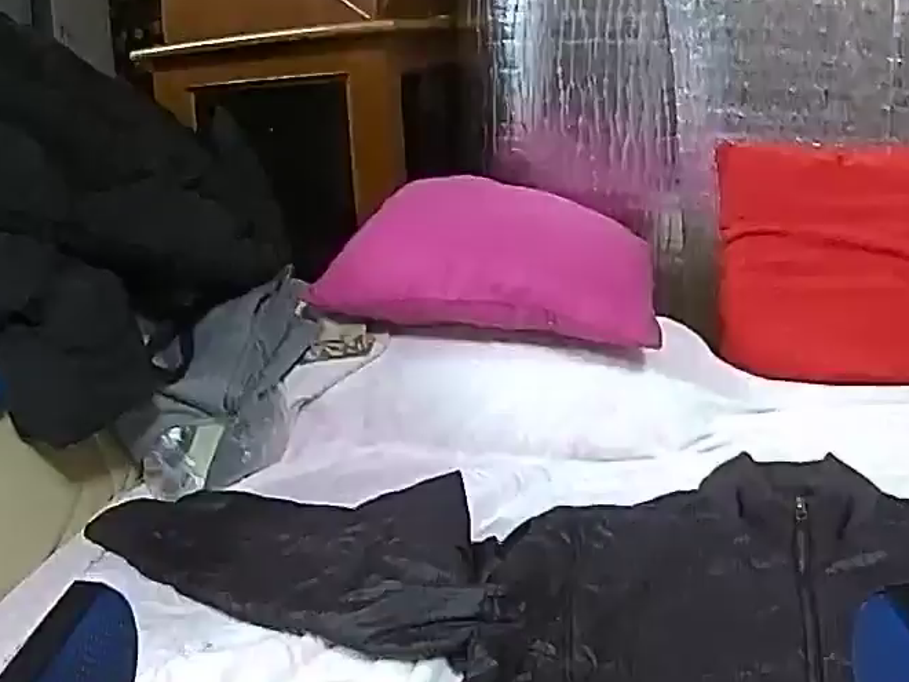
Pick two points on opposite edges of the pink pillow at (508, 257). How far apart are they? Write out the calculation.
Real size ≈ 35.8 cm
Edges: (349, 242), (650, 271)
Size in pixels = √((650 - 349)² + (271 - 242)²) = 302 px
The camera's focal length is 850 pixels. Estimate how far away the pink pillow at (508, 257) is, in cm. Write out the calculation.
Depth = focal length × real size / size in pixels = 850 × 35.8 / 302 = 100.8 cm
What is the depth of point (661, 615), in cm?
59.4
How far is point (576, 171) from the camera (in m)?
1.312
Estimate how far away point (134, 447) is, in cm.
81.8
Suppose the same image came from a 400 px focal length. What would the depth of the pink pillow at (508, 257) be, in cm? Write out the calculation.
Depth = focal length × real size / size in pixels = 400 × 35.8 / 302 = 47.4 cm
